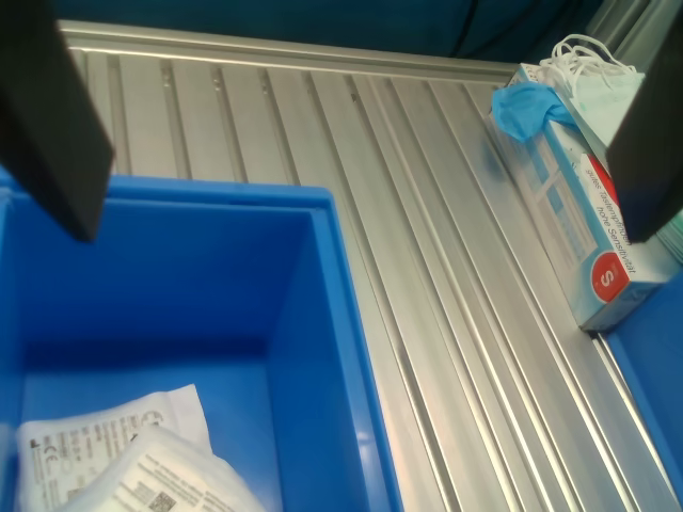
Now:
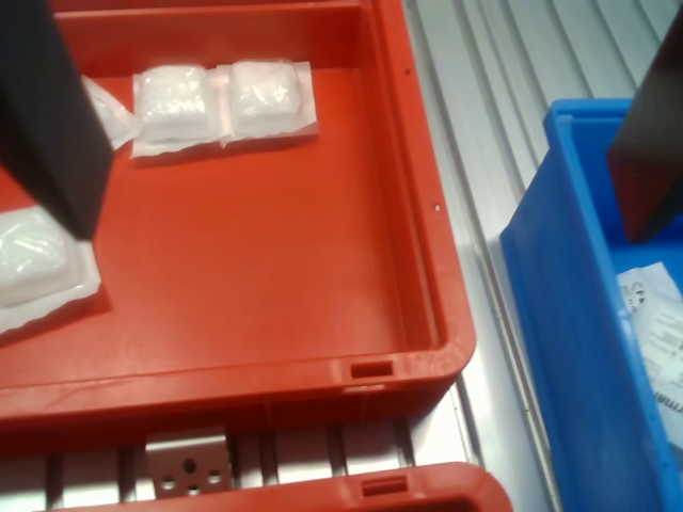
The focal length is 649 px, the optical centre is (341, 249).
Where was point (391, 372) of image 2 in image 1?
out of view
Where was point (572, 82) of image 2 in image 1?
[171, 171]
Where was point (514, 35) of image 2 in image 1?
[116, 115]
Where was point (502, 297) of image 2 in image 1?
out of view
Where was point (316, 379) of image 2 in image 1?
out of view
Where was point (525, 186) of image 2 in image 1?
hidden
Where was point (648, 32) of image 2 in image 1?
[273, 129]
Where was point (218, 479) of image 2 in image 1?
out of view
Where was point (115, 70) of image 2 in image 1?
out of view
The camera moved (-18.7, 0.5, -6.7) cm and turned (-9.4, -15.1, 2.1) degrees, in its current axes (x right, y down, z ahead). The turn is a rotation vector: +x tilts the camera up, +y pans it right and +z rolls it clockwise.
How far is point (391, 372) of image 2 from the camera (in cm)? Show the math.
Match in image 1: out of view, so can't triangulate
Depth ≈ 32.3 cm
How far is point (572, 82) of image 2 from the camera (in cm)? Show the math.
Match in image 1: (171, 171)
Lens distortion: small
Corrected for the turn = (171, 171) rotated by (9.4, 15.1, -2.1) degrees = (339, 67)
Shift in x = 339 - 572 = -233 px
Pixels from centre = 339 - 341 = -2 px
Depth = (focal length · move right - pixels from centre · move ahead) / shift = (649 · (-18.7) - (-2) · (-6.7)) / (-233) = (-12136.3 - 13.4) / (-233) = -12149.7 / (-233) = 52.1 cm
